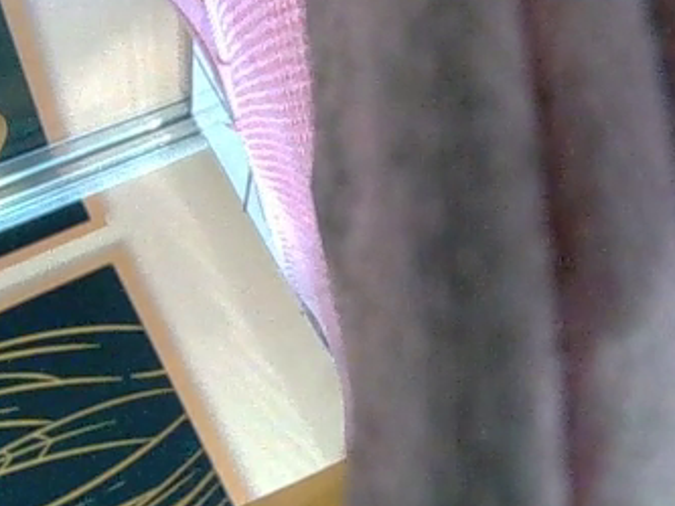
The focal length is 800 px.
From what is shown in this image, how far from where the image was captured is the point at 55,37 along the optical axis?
0.59m

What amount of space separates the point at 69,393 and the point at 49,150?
0.690 ft

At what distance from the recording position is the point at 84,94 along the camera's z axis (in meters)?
0.67

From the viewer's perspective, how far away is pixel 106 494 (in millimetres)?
681

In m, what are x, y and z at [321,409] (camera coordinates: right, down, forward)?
(-0.012, 0.137, 0.723)

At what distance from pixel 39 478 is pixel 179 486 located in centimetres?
10.8

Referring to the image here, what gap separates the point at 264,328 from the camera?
2.421ft

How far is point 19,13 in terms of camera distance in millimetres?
549

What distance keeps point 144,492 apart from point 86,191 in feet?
0.88

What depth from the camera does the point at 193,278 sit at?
0.74 m

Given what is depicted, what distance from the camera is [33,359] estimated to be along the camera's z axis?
0.70 m

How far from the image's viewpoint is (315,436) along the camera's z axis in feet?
2.35

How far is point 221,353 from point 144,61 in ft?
0.85

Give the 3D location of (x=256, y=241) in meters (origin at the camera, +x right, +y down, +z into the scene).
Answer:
(-0.074, -0.011, 0.762)

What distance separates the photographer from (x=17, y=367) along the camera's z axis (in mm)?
700

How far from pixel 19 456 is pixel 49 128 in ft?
0.88

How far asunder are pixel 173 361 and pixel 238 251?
4.44 inches

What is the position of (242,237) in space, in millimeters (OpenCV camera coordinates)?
(-87, -15, 762)
